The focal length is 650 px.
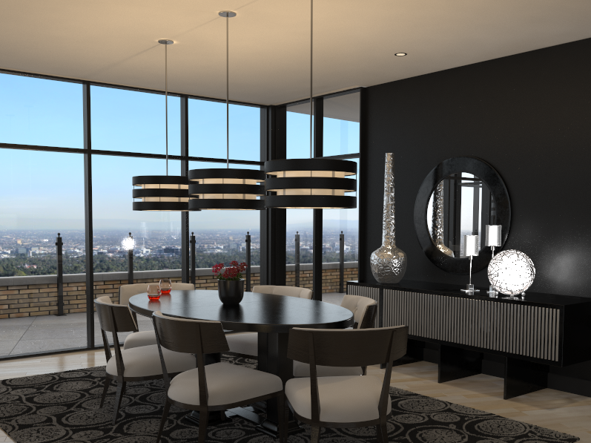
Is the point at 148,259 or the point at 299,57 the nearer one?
the point at 299,57

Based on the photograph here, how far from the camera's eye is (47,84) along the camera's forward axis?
21.4 feet

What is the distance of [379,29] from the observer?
4.87 metres

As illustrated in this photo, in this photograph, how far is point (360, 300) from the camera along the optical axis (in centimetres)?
464

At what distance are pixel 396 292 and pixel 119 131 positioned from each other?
3382mm

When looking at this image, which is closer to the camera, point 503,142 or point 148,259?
point 503,142

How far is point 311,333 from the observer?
3215 millimetres

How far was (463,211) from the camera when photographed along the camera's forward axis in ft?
19.3

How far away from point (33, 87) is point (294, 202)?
13.1 ft

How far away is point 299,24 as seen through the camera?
4.76m

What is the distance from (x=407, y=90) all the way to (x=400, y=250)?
62.9 inches

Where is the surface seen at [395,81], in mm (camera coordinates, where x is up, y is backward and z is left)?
(1384, -6584, -994)

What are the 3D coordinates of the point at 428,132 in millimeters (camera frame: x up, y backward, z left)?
(837, -6241, -1263)

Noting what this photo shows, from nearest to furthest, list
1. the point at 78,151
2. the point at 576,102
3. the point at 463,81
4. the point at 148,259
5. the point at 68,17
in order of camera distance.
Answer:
the point at 68,17
the point at 576,102
the point at 463,81
the point at 78,151
the point at 148,259

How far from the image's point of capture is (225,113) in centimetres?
774

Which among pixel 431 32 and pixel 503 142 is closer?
pixel 431 32

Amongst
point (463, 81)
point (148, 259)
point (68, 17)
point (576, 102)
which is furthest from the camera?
point (148, 259)

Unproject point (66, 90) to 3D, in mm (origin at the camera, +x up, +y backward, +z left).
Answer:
(1296, -6636, 2273)

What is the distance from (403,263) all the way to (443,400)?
1.53m

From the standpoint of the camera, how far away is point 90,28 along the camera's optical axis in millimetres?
4917

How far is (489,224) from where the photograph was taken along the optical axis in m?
5.67

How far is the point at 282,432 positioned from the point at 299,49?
311 centimetres

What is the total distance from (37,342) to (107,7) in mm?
3537
